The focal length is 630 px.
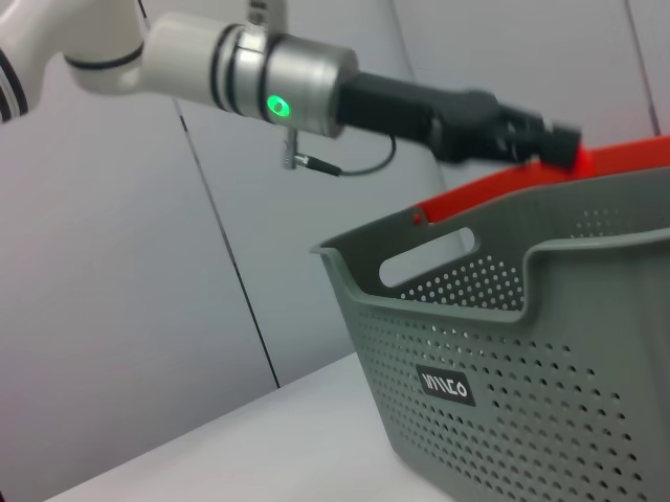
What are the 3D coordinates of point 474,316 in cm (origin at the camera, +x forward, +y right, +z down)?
(32.9, 6.9, 3.3)

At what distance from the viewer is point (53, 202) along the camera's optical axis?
80.7 cm

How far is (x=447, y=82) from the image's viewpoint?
0.832 metres

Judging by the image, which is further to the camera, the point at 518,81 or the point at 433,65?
the point at 433,65

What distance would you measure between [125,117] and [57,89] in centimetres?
8.5

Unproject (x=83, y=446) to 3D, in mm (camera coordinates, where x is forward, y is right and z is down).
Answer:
(845, -341, 256)

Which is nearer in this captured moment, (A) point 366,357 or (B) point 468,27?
(A) point 366,357

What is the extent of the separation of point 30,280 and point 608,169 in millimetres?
681

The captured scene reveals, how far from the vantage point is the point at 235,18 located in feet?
2.761

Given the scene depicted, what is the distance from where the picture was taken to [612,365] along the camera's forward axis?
0.888ft

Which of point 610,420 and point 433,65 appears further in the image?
point 433,65

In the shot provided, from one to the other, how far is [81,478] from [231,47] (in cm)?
65.8

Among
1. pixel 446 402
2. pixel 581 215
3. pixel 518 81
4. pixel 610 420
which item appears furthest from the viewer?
pixel 518 81

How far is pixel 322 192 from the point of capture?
2.950 ft

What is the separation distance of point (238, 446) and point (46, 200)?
40.2 centimetres

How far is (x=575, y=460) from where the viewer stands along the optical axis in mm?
307

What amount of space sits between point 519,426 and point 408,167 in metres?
0.632

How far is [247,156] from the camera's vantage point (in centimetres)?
86.6

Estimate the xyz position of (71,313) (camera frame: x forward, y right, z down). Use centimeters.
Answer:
(82.5, -34.8, 7.8)

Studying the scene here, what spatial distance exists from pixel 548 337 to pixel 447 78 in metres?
0.599

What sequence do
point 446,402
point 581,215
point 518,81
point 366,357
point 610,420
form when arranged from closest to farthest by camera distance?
point 610,420 < point 446,402 < point 366,357 < point 581,215 < point 518,81

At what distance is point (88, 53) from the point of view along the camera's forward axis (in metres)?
0.457

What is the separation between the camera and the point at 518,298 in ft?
2.059
